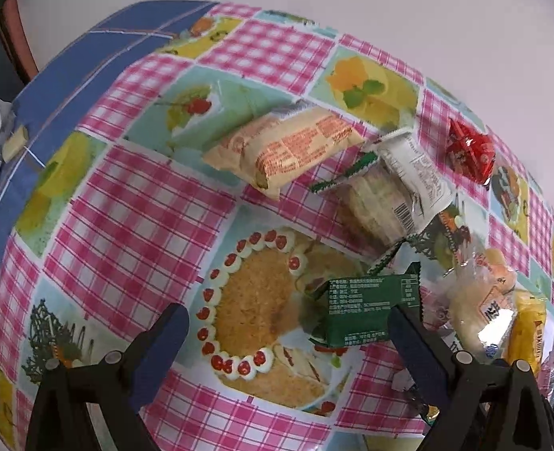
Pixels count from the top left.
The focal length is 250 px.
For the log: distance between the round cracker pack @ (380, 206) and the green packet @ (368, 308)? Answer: 71 mm
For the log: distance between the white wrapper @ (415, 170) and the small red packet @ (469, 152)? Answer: 71 mm
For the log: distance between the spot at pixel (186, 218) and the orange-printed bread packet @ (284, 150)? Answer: 79 mm
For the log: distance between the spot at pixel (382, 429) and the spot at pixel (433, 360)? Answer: 127 mm
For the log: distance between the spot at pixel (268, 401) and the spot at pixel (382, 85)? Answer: 320 mm
